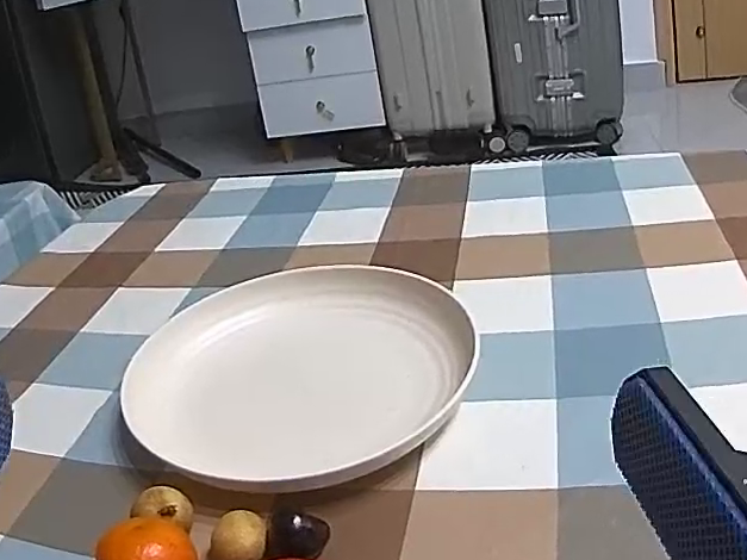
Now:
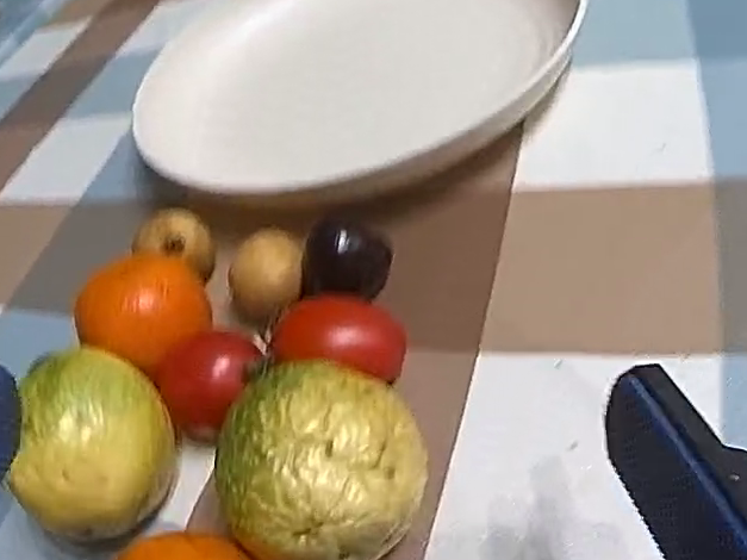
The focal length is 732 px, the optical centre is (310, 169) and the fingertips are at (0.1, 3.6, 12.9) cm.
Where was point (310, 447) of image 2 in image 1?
out of view
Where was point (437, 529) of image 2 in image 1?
out of view
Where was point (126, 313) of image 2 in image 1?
[141, 559]
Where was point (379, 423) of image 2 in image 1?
out of view
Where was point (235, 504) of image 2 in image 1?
out of view
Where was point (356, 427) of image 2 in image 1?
out of view
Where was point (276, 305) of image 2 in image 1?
out of view
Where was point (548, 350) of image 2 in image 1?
out of view
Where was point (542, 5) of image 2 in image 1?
[445, 349]
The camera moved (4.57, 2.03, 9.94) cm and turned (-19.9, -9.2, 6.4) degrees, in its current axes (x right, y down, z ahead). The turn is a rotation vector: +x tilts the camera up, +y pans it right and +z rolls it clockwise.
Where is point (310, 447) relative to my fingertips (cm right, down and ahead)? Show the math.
Same point in image 1: out of view, so can't triangulate
Depth ~ 14.3 cm
Right of the camera ~ 0.0 cm
Down from the camera ~ 5.7 cm
From the fingertips = (right, down, depth) - fingertips = (0.0, 5.7, 14.3) - (0.1, 3.6, 12.9) = (-0.1, 2.1, 1.4) cm
Between the fingers? no
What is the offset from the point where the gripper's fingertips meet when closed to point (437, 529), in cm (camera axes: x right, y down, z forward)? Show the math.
Same point in image 1: out of view, so can't triangulate
Depth ~ 16.0 cm
Right of the camera ~ 3.1 cm
Down from the camera ~ 8.7 cm
From the fingertips = (right, down, depth) - fingertips = (3.1, 8.7, 16.0) - (0.1, 3.6, 12.9) = (3.0, 5.1, 3.1) cm
Between the fingers? no
